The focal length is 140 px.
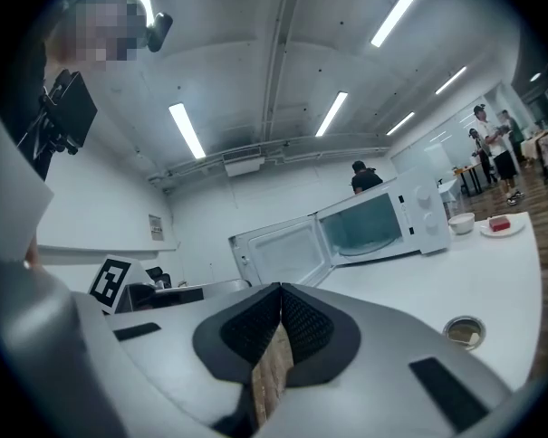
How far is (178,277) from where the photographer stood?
2690mm

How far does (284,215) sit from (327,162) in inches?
88.89

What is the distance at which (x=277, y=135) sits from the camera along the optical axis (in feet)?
10.80

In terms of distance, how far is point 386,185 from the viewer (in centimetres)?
33.8

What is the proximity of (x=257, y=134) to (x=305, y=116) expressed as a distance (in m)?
1.29

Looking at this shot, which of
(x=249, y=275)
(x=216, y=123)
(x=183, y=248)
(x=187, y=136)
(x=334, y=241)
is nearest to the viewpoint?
(x=249, y=275)

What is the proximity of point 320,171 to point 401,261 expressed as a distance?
4.00 meters

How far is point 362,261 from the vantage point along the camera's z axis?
45.7 centimetres

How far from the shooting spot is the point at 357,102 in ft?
8.13

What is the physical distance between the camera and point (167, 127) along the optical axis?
1.78m

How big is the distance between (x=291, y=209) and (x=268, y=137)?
75.87 inches

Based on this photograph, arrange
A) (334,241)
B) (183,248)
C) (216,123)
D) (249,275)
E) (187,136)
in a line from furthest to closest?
(183,248), (216,123), (187,136), (334,241), (249,275)

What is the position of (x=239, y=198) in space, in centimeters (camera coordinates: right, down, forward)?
(-88.3, -52.2, 344.4)

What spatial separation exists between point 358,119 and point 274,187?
327.3 centimetres

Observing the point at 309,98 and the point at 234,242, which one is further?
the point at 309,98

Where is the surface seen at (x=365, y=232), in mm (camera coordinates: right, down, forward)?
(463, 67, 611)

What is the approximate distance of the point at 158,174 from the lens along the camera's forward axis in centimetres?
245.6

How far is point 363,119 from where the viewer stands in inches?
121.33

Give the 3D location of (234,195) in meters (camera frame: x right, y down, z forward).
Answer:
(-1.028, -0.618, 3.444)

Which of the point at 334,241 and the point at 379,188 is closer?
the point at 379,188

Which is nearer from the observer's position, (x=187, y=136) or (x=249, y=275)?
(x=249, y=275)

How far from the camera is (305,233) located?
50.1 cm

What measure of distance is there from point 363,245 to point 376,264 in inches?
5.65
